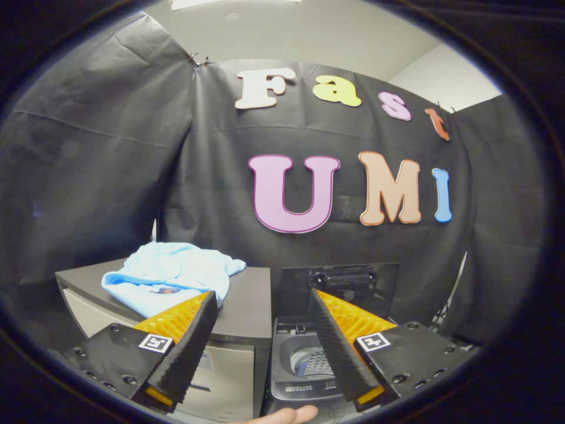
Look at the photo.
> Estimate how far from the lens the grey cabinet near [246, 305] is. Answer in cm.
22.1 centimeters
> How far into the scene is the surface at [351, 225], counting from the camera (cm)?
63.2 centimeters
> Based on this photo, what's the distance between the surface at [301, 132] and the grey cabinet near [246, 305] (cm)?
64.5 centimeters
